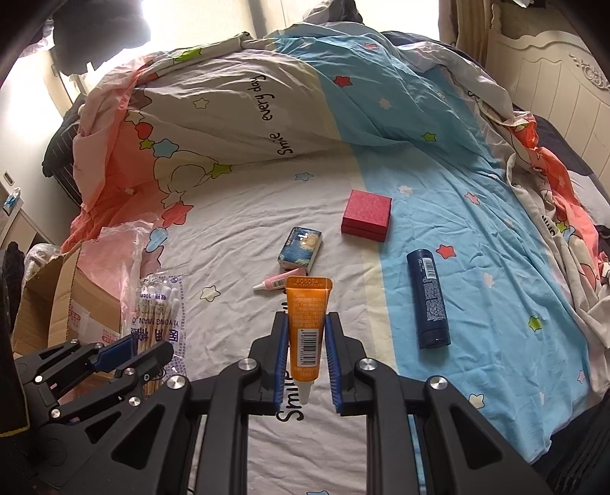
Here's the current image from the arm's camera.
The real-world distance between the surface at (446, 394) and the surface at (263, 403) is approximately 2 inches.
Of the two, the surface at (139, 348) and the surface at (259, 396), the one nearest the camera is the surface at (259, 396).
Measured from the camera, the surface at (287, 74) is 14 inches away.
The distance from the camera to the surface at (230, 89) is 15 inches.
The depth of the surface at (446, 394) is 2 inches.
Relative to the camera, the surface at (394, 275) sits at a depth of 12 inches.
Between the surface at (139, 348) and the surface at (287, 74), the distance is 20 inches.
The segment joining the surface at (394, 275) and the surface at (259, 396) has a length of 11 inches.
